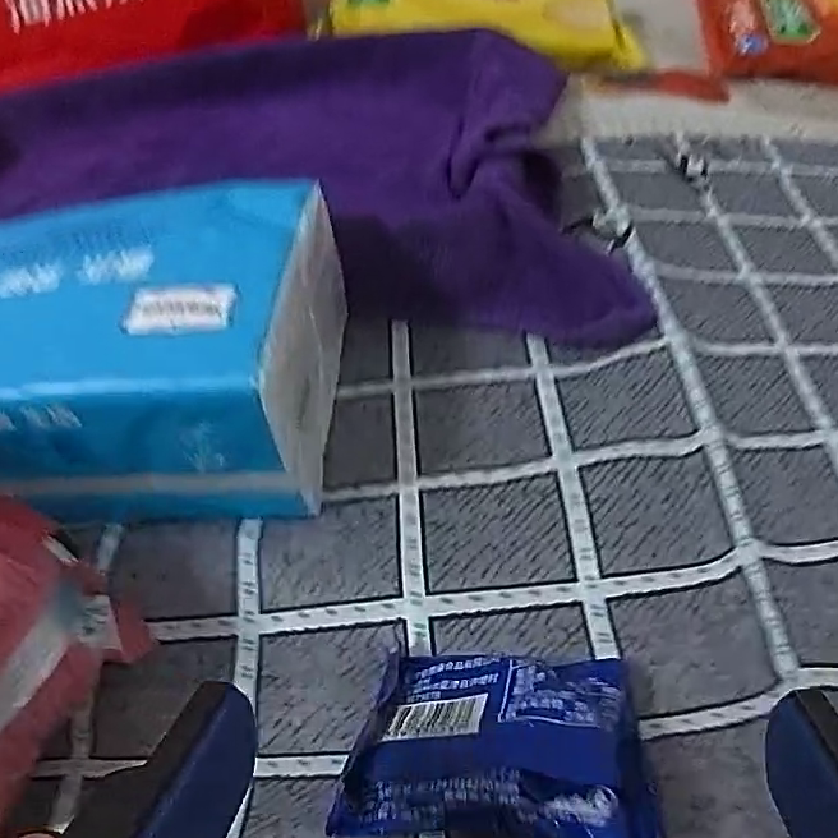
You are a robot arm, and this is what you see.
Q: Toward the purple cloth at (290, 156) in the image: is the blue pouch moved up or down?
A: Up.
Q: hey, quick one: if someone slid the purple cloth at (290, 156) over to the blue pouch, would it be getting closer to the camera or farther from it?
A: Closer.
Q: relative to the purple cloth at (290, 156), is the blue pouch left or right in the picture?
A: Right.
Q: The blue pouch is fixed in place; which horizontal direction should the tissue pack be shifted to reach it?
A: Right.
